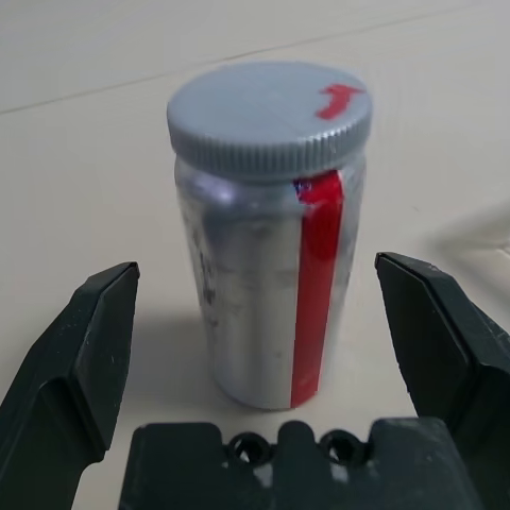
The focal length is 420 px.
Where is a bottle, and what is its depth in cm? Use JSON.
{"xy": [269, 244], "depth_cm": 10.3}
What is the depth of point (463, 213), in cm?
24.3
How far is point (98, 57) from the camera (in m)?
0.466
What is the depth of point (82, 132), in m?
0.337
